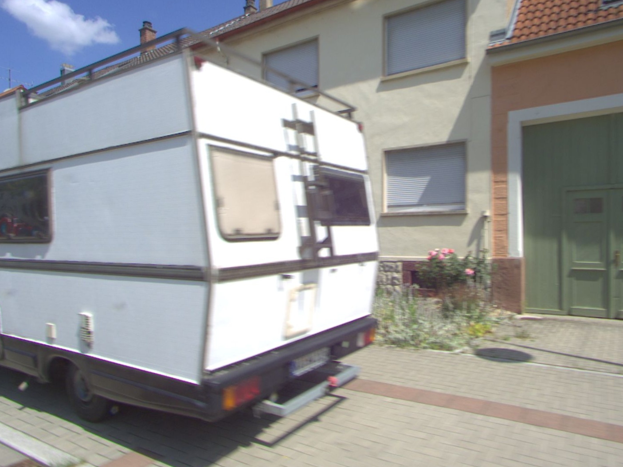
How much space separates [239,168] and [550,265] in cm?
693

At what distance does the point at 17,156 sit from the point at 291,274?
2696mm

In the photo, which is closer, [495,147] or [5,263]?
[5,263]

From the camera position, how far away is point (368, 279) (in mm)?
4130

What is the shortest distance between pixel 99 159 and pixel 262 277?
1479 millimetres

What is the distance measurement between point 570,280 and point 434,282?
240cm

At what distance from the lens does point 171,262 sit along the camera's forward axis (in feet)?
9.06

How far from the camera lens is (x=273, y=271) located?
9.90ft

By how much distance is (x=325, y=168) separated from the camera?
3.64m

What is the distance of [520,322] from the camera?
7.15 metres

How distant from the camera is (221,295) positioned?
2619 millimetres

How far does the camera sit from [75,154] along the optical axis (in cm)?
340

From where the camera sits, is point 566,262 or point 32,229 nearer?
point 32,229

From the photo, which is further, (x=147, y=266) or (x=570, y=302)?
(x=570, y=302)

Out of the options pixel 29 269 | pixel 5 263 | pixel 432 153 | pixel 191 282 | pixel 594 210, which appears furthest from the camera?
pixel 432 153

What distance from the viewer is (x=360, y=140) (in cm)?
431

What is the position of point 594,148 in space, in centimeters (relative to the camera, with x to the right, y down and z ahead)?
(494, -142, 731)

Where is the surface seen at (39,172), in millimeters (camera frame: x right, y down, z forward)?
(-2195, -471, 3678)

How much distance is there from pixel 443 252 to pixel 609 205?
298 centimetres

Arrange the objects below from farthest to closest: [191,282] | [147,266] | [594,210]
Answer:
1. [594,210]
2. [147,266]
3. [191,282]

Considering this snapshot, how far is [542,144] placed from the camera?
7.80 m

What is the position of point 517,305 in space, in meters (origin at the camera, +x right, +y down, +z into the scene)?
(3.82, 1.28, 7.81)

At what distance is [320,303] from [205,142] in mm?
1539
